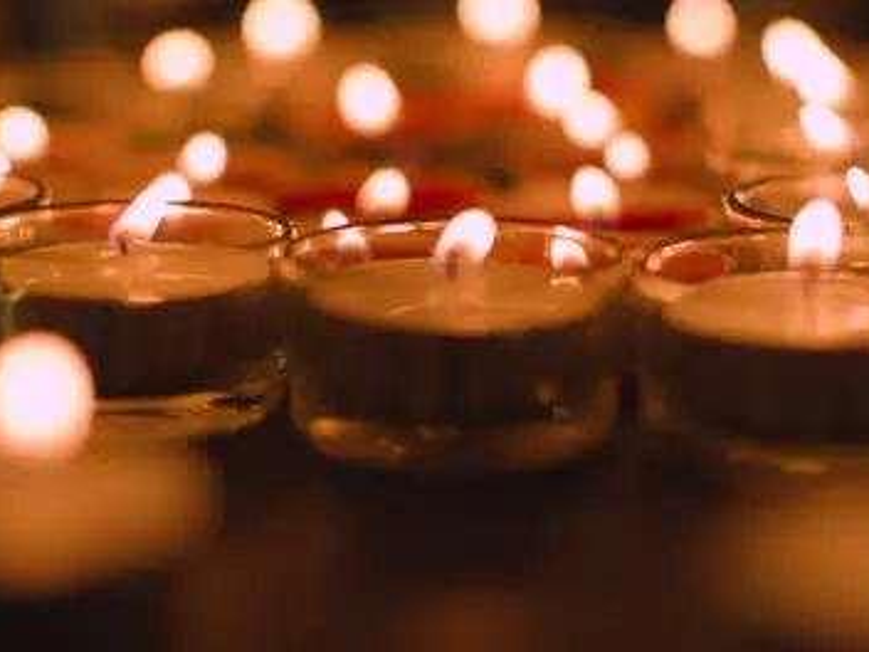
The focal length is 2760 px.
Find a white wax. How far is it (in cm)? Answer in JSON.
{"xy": [453, 297], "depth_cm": 38.1}
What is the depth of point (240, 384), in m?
0.39
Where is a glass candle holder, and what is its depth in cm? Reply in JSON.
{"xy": [803, 344], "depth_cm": 36.1}
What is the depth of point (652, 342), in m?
0.38
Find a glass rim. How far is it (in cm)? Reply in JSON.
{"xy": [122, 203], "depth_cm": 42.0}
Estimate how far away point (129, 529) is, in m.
0.36
